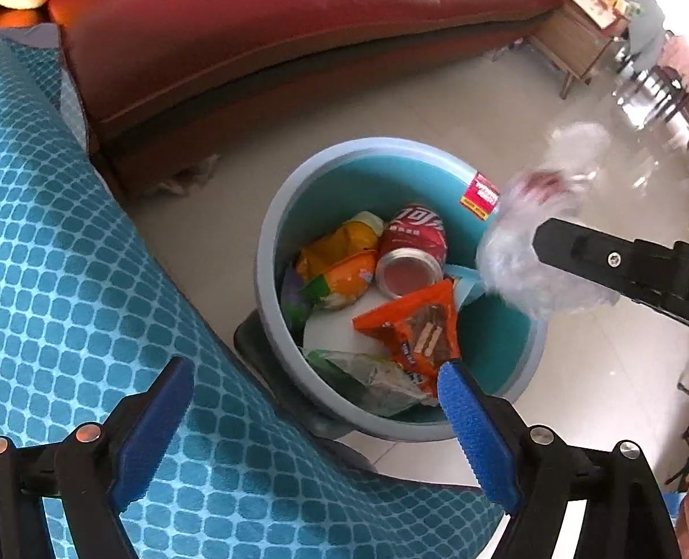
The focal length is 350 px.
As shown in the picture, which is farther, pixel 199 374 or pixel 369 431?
pixel 369 431

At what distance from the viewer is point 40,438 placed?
0.10m

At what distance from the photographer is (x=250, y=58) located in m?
0.42

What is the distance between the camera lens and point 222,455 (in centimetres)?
11.8

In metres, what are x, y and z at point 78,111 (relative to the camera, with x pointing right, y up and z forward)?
(-0.293, 0.189, 0.277)

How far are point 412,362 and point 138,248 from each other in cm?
19.4

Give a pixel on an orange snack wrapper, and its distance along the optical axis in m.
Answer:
(418, 329), 0.252 m

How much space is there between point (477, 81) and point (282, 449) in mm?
1371

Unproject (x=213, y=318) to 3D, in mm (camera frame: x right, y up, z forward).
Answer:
(-236, -71, 605)

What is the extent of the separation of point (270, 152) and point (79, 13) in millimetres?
523

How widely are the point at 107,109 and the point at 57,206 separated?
0.28 m

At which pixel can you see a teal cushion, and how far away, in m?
[9,272], 0.113 m

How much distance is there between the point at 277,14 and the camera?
1.282 feet

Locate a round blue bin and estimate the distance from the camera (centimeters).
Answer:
(266, 266), 21.0 centimeters

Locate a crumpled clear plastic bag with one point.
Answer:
[512, 254]

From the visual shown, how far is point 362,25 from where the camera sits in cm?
49.9

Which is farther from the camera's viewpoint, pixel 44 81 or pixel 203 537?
pixel 44 81

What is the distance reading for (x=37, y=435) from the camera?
0.09 m

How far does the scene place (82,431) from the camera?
59 mm

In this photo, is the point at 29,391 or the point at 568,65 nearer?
the point at 29,391

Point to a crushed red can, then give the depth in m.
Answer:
(415, 240), 0.300 m

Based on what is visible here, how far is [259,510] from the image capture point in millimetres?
113

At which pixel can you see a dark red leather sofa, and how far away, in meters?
[238,15], 0.362 meters
